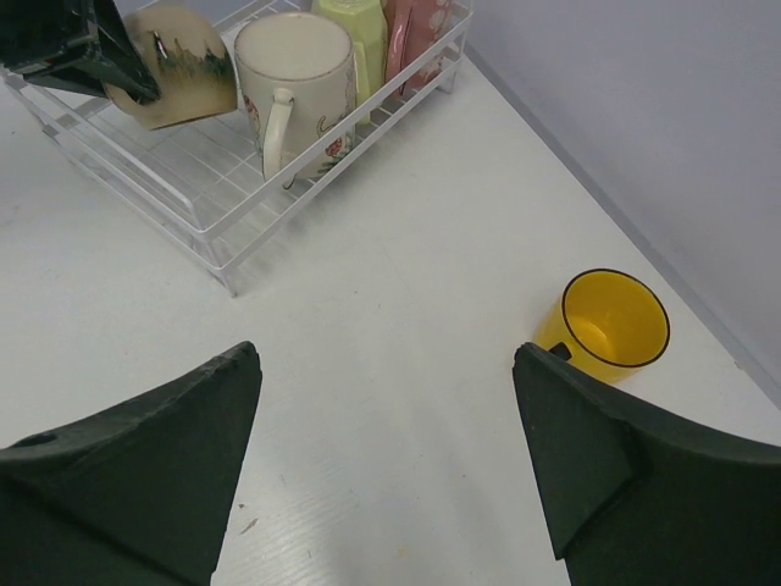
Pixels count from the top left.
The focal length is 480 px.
1. What are the components, in centimeters, of the vector that starts at the fingertips and ends at the cup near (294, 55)? Use camera axes x right, y down, z forward.
[-8.1, -22.0, 24.8]
